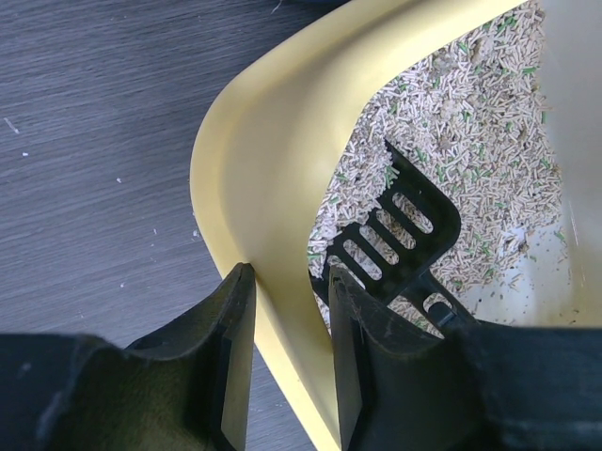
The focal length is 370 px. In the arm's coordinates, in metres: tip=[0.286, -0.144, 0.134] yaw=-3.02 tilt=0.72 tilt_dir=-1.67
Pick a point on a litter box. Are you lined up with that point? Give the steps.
Litter box: at (275, 133)
Spot straight below the gripper: (293, 272)
Offset right in the picture ≈ -0.009 m
Offset up in the picture ≈ 0.053 m
Picture right, in the arm's axes = (cos(yaw), sin(yaw)) = (cos(-3.02), sin(-3.02)) = (-0.993, -0.121)
Picture up, in the arm's axes = (-sin(yaw), cos(yaw)) = (0.121, -0.993)
Move = offset right × picture right + offset up × picture up = -0.009 × (-0.993, -0.121) + 0.053 × (0.121, -0.993) = (0.015, -0.052) m
Goal = tip + move = (0.286, -0.144) + (0.015, -0.052) = (0.301, -0.196) m
Length of the move = √(0.015² + (-0.052)²) = 0.054 m
Lined up (within 0.02 m)? 0.054 ≥ 0.02, so no
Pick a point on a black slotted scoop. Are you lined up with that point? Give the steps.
Black slotted scoop: at (408, 277)
Spot straight below the gripper: (293, 272)
Offset right in the picture ≈ 0.084 m
Offset up in the picture ≈ -0.027 m
Picture right, in the arm's axes = (cos(yaw), sin(yaw)) = (cos(-3.02), sin(-3.02)) = (-0.993, -0.121)
Picture up, in the arm's axes = (-sin(yaw), cos(yaw)) = (0.121, -0.993)
Move = offset right × picture right + offset up × picture up = 0.084 × (-0.993, -0.121) + (-0.027) × (0.121, -0.993) = (-0.087, 0.017) m
Goal = tip + move = (0.286, -0.144) + (-0.087, 0.017) = (0.199, -0.127) m
Length of the move = √((-0.087)² + 0.017²) = 0.089 m
Lined up (within 0.02 m)? 0.089 ≥ 0.02, so no
